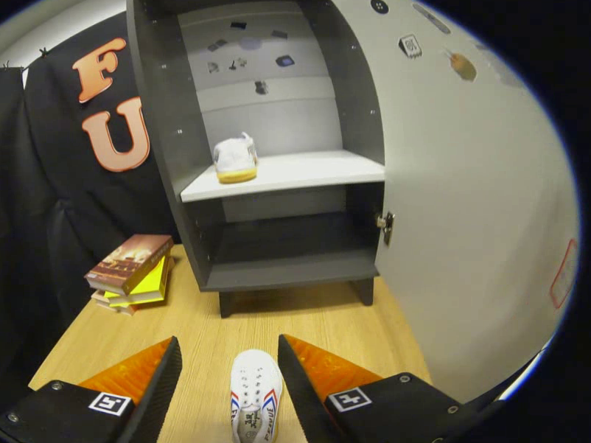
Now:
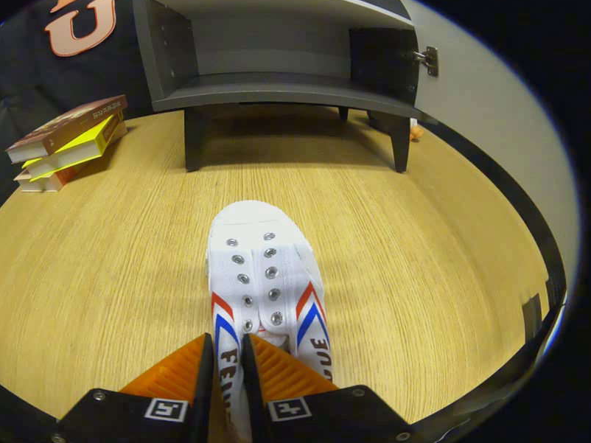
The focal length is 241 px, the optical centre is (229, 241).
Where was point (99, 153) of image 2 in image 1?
[161, 296]
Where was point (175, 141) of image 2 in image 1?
hidden
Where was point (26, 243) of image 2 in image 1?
[115, 352]
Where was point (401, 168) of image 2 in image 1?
[369, 303]
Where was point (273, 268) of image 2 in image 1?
[257, 389]
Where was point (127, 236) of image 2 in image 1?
[188, 361]
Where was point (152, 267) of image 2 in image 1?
[202, 379]
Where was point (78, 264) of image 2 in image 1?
hidden
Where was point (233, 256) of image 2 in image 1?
[241, 383]
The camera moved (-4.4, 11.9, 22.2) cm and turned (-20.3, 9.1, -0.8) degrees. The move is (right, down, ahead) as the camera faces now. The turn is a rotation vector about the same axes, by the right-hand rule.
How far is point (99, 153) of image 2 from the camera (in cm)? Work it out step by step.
Match in image 1: (161, 296)
Lens distortion: too large to triangulate
Depth by eye: about 32.9 cm
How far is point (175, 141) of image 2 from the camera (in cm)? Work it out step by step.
Match in image 1: hidden, so can't triangulate
Depth by eye: about 41.0 cm
